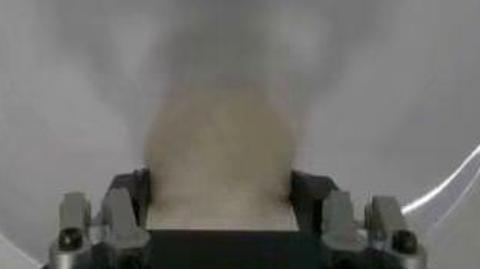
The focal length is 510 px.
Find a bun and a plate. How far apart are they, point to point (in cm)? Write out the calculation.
Bun: pixel (220, 149), depth ≈ 25.4 cm
Plate: pixel (8, 11), depth ≈ 24.0 cm
Offset in the image plane ≈ 12.1 cm
Depth offset = 25.4 − 24.0 = 1.4 cm
Straight-line distance = √(offset in the image plane² + depth offset²) = √(12.1² + 1.4²) = 12.2 cm
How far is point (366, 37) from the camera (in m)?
0.263
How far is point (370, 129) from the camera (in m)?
0.267
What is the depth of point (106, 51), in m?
0.250
